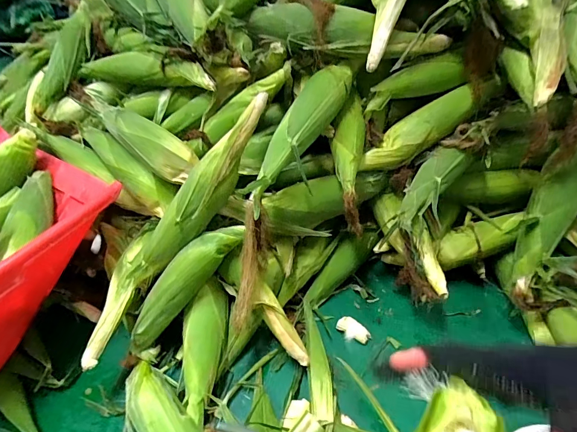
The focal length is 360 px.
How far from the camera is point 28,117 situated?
70.5 centimetres

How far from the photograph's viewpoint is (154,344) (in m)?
0.594

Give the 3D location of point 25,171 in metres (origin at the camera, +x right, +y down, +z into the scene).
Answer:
(-0.485, -0.082, 0.670)

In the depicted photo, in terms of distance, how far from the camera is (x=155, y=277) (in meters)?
0.586

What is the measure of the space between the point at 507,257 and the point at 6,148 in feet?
3.031

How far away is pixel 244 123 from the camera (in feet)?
1.844

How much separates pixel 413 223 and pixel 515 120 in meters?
0.225

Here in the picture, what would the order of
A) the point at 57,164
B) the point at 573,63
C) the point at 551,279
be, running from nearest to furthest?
the point at 573,63 < the point at 551,279 < the point at 57,164

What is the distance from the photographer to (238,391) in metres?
0.557

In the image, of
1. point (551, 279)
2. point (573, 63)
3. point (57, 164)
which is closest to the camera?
point (573, 63)

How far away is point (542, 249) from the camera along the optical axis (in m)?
0.571

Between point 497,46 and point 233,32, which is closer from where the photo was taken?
point 497,46

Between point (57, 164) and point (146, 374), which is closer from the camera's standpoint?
point (146, 374)

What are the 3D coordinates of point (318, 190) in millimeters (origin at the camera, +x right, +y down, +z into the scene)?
(51, -42, 606)

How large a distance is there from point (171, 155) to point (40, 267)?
0.840ft

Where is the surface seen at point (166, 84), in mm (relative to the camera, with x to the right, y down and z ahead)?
(-237, -254, 702)

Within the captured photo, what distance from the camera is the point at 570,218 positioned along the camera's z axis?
1.886ft

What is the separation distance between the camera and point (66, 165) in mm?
685

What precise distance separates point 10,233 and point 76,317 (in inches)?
7.88

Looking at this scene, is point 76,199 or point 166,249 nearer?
point 166,249

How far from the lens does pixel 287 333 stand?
1.834 feet

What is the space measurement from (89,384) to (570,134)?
831mm

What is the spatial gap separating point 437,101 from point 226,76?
37.3cm
